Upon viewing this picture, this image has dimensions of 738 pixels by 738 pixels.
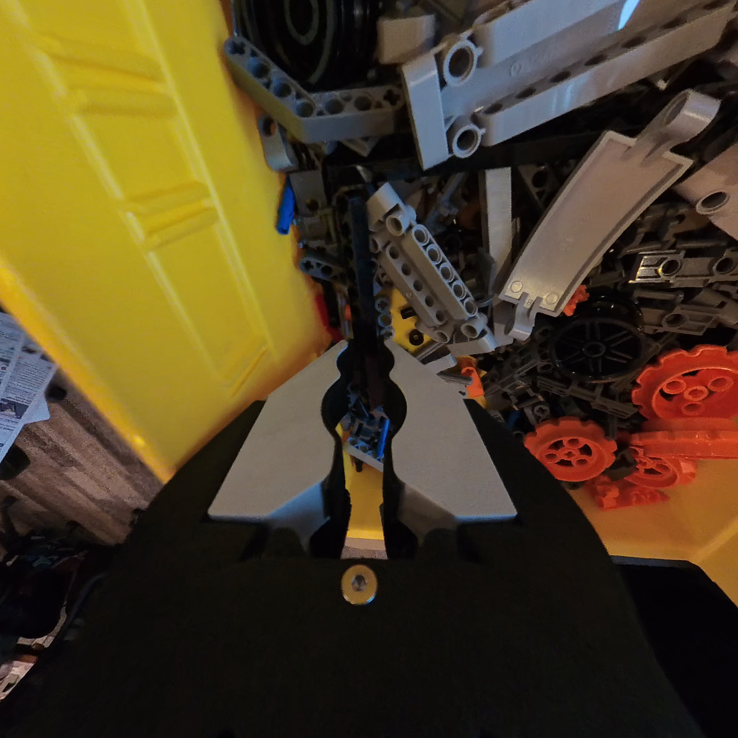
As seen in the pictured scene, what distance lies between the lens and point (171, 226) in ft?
0.240

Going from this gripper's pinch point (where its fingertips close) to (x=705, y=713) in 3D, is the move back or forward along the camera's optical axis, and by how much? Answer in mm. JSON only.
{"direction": "forward", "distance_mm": 66}

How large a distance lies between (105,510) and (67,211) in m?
2.731

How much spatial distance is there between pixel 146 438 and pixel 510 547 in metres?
0.080

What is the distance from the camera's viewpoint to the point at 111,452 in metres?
1.587

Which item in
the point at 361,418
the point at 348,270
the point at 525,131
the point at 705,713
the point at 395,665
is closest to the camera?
the point at 395,665

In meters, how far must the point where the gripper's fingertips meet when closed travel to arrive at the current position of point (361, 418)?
0.053

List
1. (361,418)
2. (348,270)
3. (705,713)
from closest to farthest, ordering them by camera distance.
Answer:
1. (348,270)
2. (361,418)
3. (705,713)

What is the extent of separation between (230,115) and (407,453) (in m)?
0.107

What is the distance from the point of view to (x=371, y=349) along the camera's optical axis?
133 mm

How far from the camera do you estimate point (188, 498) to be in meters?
0.068

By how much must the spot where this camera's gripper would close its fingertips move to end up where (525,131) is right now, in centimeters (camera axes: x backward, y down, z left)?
(6.6, -5.2, -4.4)

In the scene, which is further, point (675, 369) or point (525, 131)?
point (675, 369)

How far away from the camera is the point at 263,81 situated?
82 mm

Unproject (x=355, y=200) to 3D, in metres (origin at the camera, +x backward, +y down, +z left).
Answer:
(-0.098, -0.053, 0.004)

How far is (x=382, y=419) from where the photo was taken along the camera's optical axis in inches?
7.36

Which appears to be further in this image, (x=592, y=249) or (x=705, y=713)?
(x=705, y=713)

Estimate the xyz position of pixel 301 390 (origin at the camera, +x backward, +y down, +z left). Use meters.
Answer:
(-0.100, 0.007, 0.022)

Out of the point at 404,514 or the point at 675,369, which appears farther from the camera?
the point at 675,369

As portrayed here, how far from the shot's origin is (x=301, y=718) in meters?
0.038

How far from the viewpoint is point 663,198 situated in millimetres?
97

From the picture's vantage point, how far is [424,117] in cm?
7.5

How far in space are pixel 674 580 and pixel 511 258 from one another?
34.8 centimetres

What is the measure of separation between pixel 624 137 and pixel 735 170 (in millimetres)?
35

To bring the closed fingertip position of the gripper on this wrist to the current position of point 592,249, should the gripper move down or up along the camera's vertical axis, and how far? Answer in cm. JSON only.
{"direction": "up", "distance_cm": 2.5}

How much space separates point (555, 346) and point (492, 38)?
0.101 m

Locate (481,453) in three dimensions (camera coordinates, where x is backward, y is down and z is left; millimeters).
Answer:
(-77, 21, -28)
